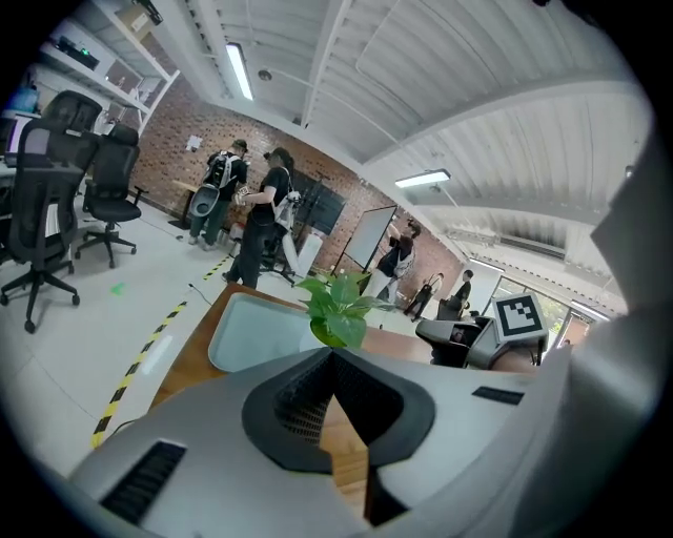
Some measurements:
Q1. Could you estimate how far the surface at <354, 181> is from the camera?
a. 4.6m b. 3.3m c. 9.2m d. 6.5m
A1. b. 3.3m

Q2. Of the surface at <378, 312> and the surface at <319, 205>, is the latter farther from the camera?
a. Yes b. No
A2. b. No

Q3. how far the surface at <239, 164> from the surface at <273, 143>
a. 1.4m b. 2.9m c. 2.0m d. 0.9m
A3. a. 1.4m

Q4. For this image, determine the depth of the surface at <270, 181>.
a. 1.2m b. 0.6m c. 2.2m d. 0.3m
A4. a. 1.2m

